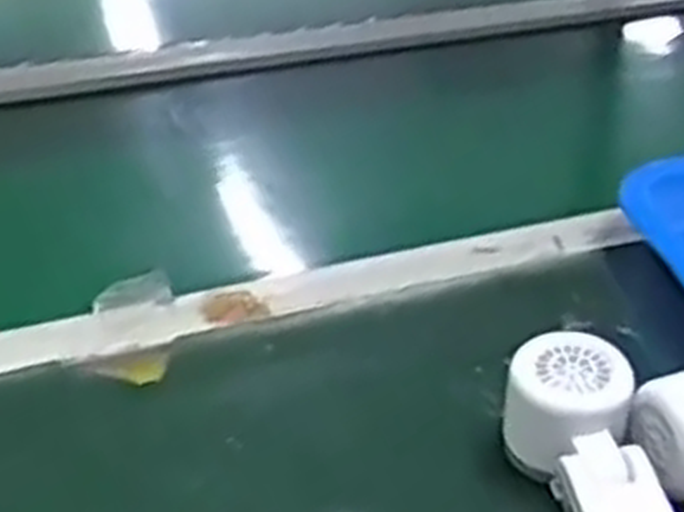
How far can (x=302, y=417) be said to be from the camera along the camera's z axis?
1.927 ft

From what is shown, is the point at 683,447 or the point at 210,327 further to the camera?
the point at 210,327

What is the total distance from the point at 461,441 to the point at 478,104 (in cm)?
114.4

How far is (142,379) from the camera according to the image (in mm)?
631

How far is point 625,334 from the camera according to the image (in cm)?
65.3

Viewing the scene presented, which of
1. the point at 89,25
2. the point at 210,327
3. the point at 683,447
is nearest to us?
the point at 683,447

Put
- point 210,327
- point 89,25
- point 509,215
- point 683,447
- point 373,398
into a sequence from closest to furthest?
point 683,447, point 373,398, point 210,327, point 89,25, point 509,215

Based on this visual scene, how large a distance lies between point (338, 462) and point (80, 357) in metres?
0.166

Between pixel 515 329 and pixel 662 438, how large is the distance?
13.4 cm

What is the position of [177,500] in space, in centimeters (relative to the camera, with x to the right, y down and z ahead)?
(-7.7, 11.4, 55.3)

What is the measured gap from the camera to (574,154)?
1677 millimetres

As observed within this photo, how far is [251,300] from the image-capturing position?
2.265 feet

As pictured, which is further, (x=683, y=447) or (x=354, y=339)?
(x=354, y=339)

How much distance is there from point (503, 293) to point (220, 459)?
205 mm

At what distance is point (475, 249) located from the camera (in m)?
0.720

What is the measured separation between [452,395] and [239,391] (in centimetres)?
11.0

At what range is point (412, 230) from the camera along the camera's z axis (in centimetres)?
185.1

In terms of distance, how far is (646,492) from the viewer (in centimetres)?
50.5

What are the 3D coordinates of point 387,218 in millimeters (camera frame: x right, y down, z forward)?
(71, -58, 1852)

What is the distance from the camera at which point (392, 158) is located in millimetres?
1778

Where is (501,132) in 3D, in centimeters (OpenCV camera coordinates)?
(22.9, -17.7, 169.9)

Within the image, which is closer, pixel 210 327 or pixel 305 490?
pixel 305 490

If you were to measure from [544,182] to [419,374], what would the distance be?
1.153 metres
